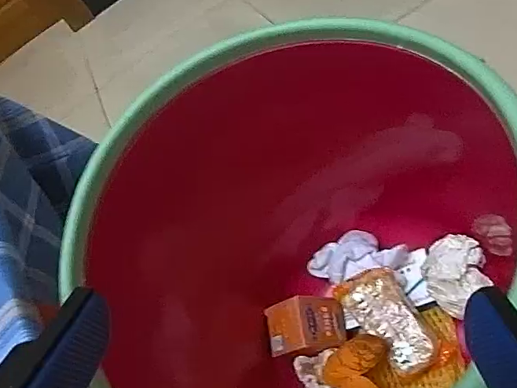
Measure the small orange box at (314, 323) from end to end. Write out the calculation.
Actual size ≈ 6.3 cm
Opposite edges: (268, 330), (342, 319)
Apparent size = √((342 − 268)² + (330 − 319)²) = 75 px
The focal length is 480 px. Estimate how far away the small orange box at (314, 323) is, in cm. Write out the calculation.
Distance = focal length × actual size / apparent size = 480 × 6.3 / 75 = 40.3 cm
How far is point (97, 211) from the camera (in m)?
0.26
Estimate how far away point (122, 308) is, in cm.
26.2
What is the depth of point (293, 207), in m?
0.38
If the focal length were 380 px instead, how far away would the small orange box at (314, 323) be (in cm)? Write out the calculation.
Distance = focal length × actual size / apparent size = 380 × 6.3 / 75 = 31.9 cm
